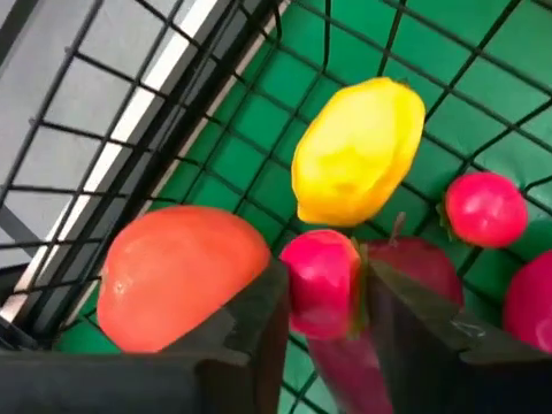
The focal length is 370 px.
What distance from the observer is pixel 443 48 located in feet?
0.573

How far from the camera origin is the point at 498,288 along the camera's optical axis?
174mm

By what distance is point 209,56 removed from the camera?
0.589 feet

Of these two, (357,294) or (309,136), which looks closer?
(357,294)

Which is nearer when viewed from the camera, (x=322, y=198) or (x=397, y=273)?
(x=397, y=273)

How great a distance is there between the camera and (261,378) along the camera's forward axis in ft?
0.209

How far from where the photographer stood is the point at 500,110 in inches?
6.65

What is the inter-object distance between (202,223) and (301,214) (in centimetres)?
4.2

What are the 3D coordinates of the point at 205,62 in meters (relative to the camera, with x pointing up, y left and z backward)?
(0.068, 0.033, -0.178)

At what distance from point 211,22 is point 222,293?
0.434 feet

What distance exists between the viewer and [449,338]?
0.198 ft

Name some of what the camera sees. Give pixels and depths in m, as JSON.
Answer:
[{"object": "yellow lemon", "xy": [359, 151], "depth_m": 0.140}, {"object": "small red ball", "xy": [485, 207], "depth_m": 0.145}, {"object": "small pink-red fruit", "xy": [316, 280], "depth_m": 0.099}]

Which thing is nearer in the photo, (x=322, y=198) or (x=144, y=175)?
(x=322, y=198)

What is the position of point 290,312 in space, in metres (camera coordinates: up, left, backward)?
(-0.030, -0.004, -0.105)

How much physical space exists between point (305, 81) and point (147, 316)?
0.439 feet

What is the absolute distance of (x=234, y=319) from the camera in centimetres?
7.0

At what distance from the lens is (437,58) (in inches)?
6.91

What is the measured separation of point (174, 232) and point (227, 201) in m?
0.064
